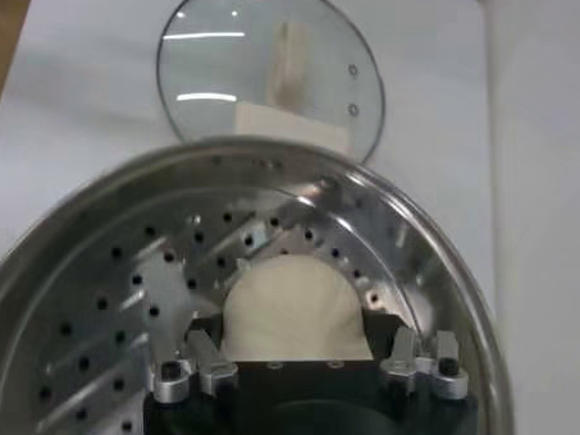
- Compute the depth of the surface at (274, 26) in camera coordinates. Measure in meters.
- Roughly 0.527 meters.
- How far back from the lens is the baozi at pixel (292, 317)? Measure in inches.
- Maybe 9.0 inches.
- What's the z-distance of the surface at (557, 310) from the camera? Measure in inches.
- Looks like 18.7 inches.
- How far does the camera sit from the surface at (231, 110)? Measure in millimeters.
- About 476 millimeters from the camera.
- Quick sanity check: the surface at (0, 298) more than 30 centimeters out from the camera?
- no
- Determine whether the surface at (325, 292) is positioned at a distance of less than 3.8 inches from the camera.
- no
